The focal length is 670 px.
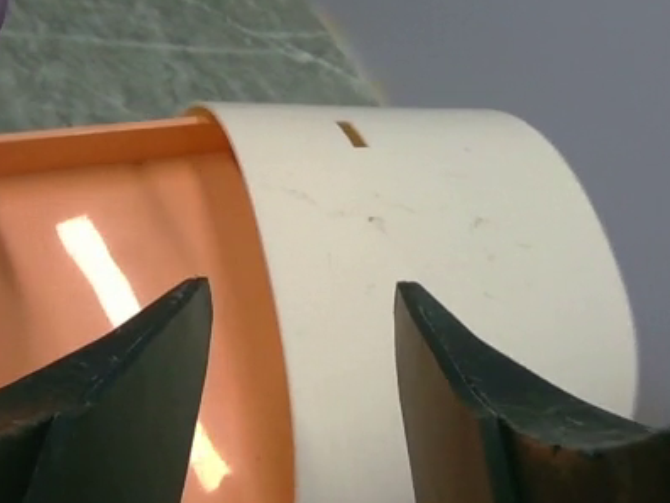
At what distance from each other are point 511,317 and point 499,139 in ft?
0.304

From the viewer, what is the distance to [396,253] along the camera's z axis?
10.04 inches

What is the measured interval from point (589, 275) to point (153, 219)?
0.196 m

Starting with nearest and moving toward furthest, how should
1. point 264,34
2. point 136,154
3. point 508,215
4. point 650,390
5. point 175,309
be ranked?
point 175,309 → point 508,215 → point 136,154 → point 650,390 → point 264,34

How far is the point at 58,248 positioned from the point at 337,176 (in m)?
0.126

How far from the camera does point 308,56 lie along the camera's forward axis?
62.9 centimetres

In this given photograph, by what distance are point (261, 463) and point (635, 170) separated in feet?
1.112

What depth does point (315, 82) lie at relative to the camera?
0.617 meters

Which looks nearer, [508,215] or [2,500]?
[2,500]

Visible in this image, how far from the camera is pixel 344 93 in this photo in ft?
2.043

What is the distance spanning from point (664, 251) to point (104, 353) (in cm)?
45.7

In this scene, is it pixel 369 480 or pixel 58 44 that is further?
pixel 58 44

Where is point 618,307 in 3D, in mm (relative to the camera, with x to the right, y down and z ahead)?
(123, 24, 291)

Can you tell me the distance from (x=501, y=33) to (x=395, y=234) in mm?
318

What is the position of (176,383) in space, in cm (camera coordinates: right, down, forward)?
(-2.8, 2.3, 11.9)

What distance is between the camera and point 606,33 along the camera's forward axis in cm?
44.4

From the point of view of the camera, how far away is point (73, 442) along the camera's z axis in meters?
0.073

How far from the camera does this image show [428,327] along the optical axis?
11.4 centimetres

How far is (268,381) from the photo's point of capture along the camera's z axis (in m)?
0.289

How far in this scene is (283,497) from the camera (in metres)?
0.270

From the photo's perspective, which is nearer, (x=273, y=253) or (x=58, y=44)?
(x=273, y=253)

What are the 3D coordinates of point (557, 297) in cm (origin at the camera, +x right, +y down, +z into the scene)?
(9.2, 1.9, 27.9)

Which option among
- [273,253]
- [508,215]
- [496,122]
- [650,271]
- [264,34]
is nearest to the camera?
[273,253]
